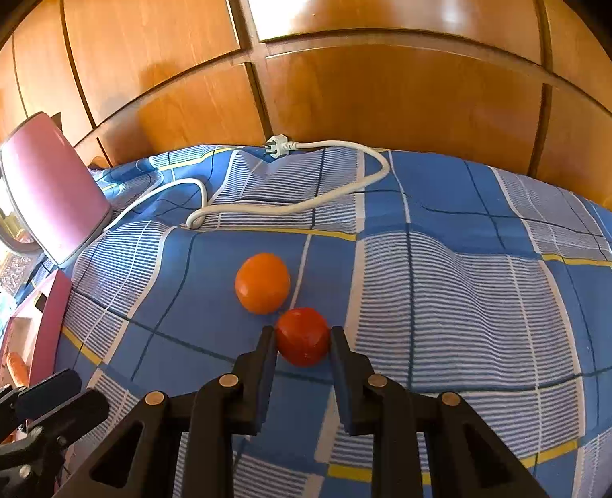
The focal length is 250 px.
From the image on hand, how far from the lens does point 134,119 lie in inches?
12.24

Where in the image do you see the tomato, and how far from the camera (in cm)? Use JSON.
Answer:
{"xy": [302, 342], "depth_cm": 10.8}

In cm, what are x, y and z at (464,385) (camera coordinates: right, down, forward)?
(8.2, 6.8, 9.3)

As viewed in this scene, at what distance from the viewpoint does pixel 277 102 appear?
0.279 meters

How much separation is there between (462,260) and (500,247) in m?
0.046

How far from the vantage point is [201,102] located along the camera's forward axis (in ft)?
0.945

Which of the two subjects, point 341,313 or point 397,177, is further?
point 397,177

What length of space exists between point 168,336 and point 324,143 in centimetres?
24.8

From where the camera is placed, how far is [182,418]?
5.8cm

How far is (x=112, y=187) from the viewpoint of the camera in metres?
0.389

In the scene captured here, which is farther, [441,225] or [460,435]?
[441,225]

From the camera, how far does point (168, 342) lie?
0.470 ft

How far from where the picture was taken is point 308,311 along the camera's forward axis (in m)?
0.120

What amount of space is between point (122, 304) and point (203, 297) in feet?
0.294

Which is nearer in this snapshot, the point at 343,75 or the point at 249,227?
the point at 249,227

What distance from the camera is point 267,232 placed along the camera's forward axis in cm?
19.6

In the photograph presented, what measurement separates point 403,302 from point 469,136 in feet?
0.842

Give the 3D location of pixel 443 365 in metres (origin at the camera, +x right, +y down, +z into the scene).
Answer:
(0.073, 0.059, 0.104)
